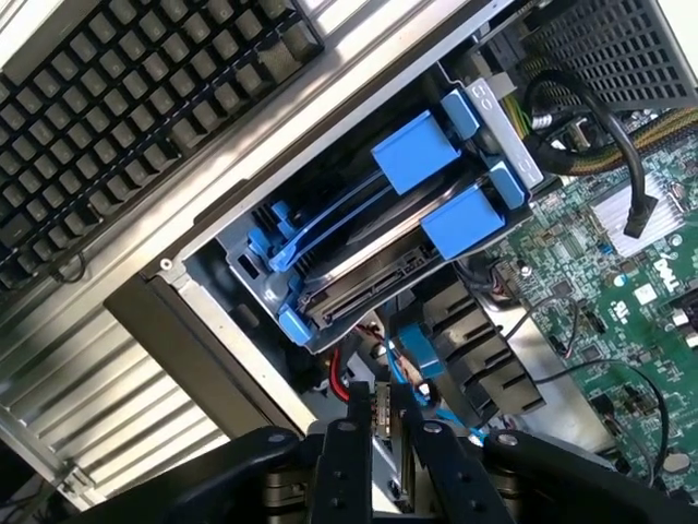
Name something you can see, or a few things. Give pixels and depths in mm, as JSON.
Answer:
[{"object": "flat silver disk", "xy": [377, 286], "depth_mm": 182}]

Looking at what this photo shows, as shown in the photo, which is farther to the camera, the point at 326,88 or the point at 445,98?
the point at 326,88

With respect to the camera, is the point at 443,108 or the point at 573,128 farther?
the point at 573,128

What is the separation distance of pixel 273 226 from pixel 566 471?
0.589 ft

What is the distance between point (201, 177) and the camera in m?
0.33

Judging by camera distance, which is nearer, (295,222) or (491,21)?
(491,21)

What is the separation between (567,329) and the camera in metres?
0.32

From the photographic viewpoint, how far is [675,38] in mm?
130

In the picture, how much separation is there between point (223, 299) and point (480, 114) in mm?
122

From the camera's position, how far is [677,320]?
0.937 feet

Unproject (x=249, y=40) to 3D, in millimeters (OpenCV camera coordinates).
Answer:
(-61, -139, 262)

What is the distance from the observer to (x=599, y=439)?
14.07 inches

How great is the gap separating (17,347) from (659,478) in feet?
1.89

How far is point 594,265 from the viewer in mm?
298

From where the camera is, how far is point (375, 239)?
0.18 meters

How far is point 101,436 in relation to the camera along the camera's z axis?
0.43m

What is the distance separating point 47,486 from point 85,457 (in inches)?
2.99

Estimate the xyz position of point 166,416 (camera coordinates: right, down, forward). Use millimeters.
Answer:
(-177, 145, 413)
